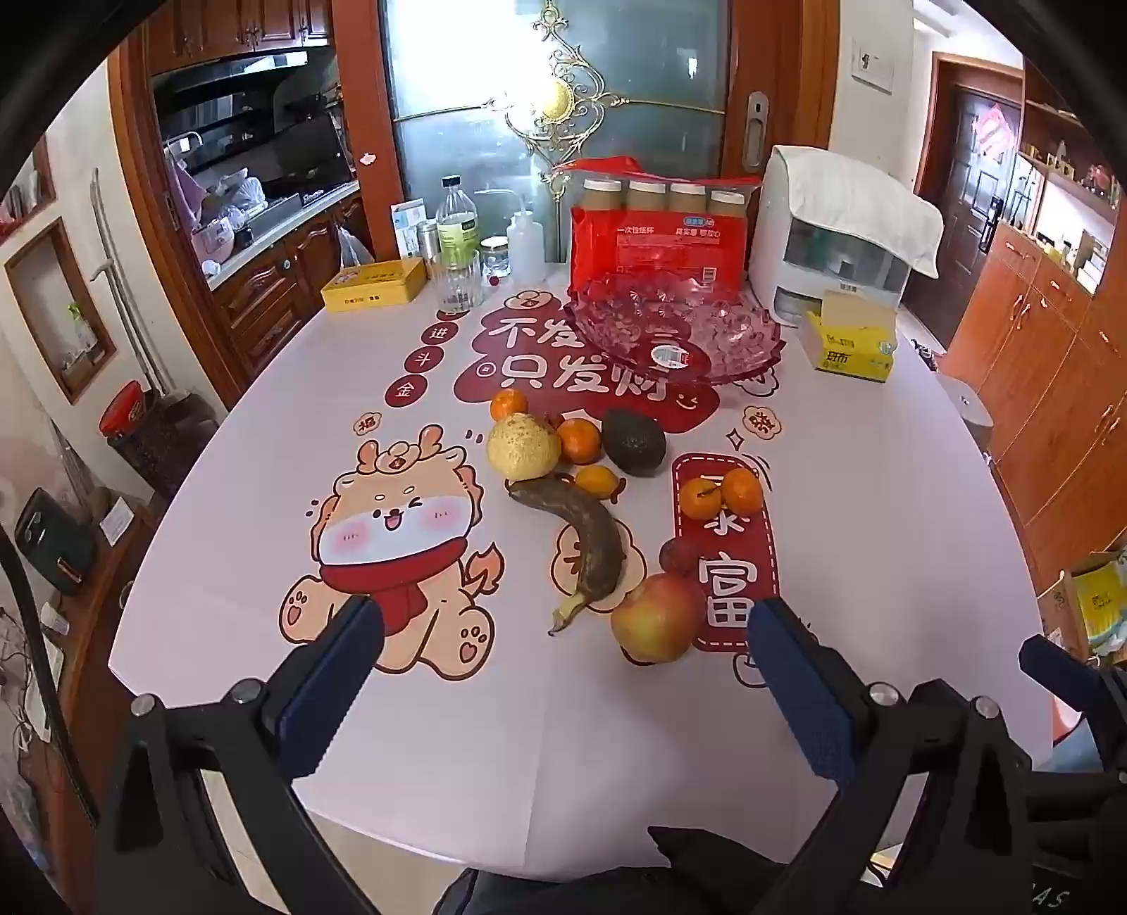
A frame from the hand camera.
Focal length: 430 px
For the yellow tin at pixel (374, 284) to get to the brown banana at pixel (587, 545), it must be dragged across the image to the right.
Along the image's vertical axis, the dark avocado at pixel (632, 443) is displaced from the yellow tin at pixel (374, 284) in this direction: down.
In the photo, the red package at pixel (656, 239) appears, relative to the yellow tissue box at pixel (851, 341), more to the left.
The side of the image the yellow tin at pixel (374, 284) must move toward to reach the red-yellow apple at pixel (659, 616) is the right.
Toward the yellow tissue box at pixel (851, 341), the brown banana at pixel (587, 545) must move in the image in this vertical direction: up.
